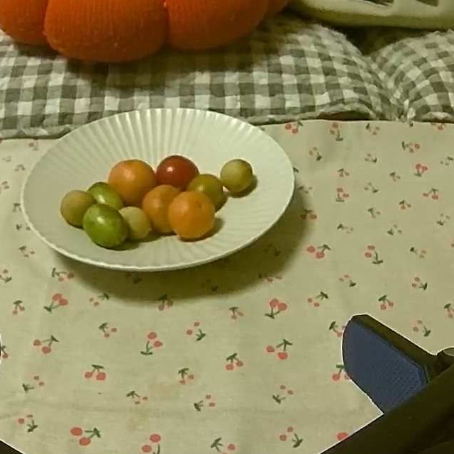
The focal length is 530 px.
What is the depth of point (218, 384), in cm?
30.4
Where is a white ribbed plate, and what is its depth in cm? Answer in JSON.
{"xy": [208, 137], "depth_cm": 47.6}
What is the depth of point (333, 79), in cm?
53.6
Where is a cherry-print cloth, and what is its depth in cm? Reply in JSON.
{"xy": [413, 227], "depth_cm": 40.0}
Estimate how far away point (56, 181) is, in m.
0.435
